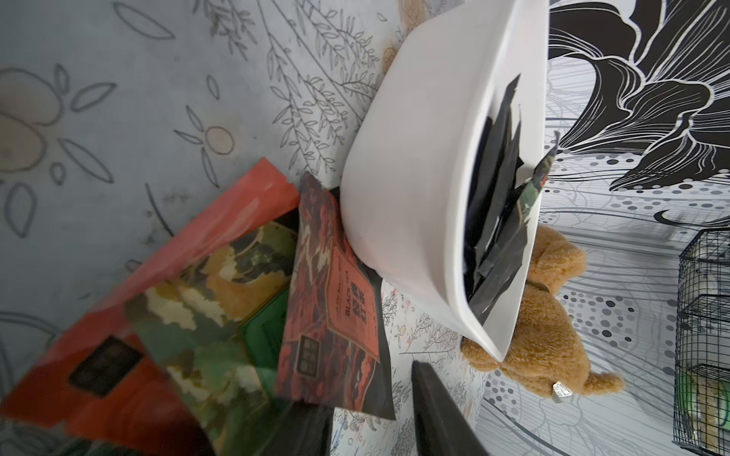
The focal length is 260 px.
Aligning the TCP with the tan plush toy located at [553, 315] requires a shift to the right.
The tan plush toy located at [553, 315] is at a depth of 14 inches.
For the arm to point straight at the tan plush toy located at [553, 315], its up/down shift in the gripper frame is 7 inches down.
